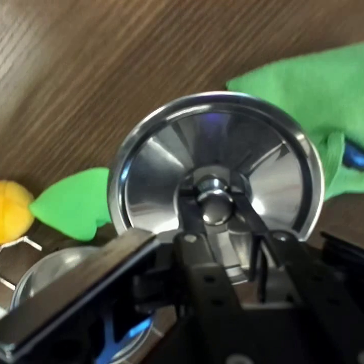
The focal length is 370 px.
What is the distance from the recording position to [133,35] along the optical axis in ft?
0.779

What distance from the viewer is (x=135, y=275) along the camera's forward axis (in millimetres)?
107

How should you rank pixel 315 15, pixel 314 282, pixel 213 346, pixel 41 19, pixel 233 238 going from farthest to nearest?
pixel 315 15 → pixel 41 19 → pixel 233 238 → pixel 314 282 → pixel 213 346

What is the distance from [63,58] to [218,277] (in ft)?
0.626

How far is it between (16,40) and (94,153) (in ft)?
0.282

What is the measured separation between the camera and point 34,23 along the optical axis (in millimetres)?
225

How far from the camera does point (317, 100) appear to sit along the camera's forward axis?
250mm

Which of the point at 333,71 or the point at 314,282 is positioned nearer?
the point at 314,282

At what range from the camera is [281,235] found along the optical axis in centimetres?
12.9

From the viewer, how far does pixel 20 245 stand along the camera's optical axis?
26.3 centimetres

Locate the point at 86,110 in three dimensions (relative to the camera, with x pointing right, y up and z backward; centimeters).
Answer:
(-6.4, 4.8, -24.5)

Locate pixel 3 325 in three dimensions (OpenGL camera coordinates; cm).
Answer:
(-4.1, -3.3, -8.3)

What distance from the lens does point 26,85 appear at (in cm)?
23.4

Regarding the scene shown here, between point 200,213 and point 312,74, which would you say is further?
point 312,74

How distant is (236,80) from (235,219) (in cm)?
12.9

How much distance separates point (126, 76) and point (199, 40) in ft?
0.174

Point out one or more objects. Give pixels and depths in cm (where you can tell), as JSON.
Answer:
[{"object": "lid", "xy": [213, 133]}, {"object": "rounded knob", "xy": [215, 209], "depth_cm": 15.5}, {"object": "pot", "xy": [50, 268], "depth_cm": 24.8}, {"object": "green cloth", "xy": [338, 91], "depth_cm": 24.7}]

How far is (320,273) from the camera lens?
103mm
